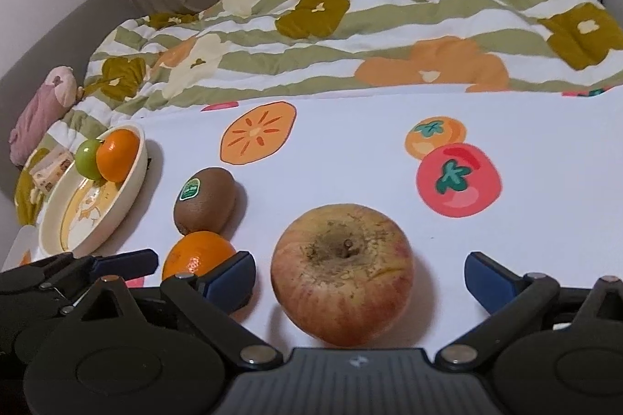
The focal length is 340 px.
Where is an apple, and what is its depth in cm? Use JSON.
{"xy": [342, 261], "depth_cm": 14.4}
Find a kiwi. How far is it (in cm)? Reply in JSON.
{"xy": [205, 201], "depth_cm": 23.2}
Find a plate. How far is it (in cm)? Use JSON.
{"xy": [83, 212], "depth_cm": 32.3}
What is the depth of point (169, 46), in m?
1.140
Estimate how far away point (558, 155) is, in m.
0.217
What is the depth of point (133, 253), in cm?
19.7
